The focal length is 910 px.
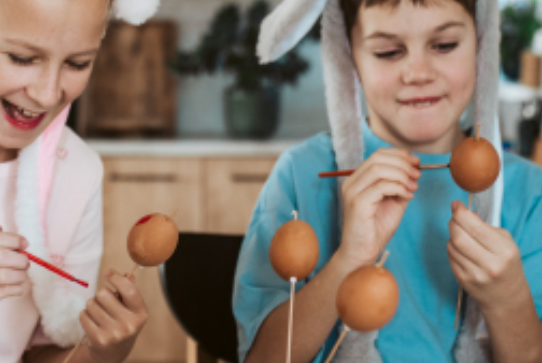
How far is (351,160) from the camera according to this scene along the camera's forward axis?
57.9 inches

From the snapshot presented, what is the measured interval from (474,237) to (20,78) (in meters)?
0.61

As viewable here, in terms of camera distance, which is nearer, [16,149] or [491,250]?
[491,250]

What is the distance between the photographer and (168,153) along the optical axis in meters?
3.38

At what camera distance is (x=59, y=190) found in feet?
4.61

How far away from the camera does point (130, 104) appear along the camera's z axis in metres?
3.84

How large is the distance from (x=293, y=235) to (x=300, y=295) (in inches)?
10.4

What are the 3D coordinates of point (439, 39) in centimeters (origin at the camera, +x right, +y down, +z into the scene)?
(24, -20, 136)

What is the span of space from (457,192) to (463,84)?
0.18 m

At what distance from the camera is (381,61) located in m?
1.38

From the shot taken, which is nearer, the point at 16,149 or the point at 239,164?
the point at 16,149

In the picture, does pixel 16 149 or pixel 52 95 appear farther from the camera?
pixel 16 149

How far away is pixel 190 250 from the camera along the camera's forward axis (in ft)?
5.40

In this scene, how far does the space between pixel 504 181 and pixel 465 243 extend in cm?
36

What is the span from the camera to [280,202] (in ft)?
4.67

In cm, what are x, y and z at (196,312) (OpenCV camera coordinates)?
(-13, 23, 164)

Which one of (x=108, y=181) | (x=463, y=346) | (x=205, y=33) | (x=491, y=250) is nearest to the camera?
(x=491, y=250)

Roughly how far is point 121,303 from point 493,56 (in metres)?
0.72

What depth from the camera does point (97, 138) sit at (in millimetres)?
3745

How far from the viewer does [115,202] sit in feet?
11.0

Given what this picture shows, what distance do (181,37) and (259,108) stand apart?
1.69ft

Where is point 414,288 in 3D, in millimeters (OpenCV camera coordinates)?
(208, 159, 1406)

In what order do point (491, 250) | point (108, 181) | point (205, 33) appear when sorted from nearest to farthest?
point (491, 250) → point (108, 181) → point (205, 33)
